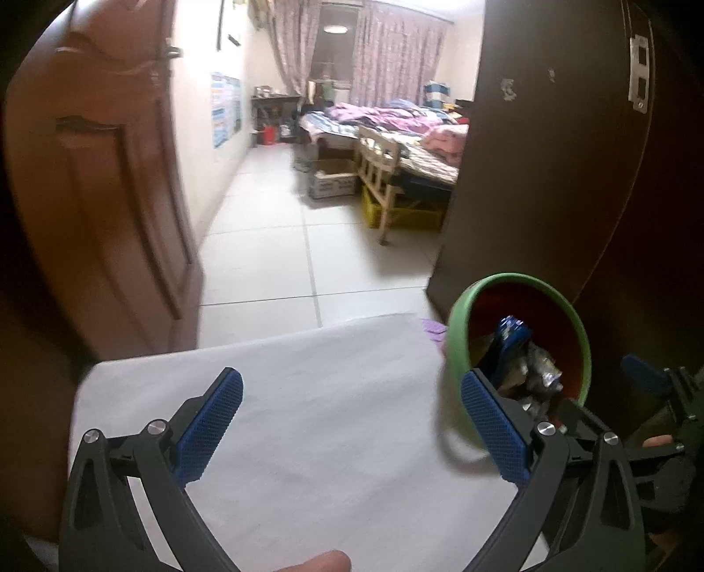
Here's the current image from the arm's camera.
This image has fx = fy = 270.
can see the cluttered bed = Y
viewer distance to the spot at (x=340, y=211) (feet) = 5.3
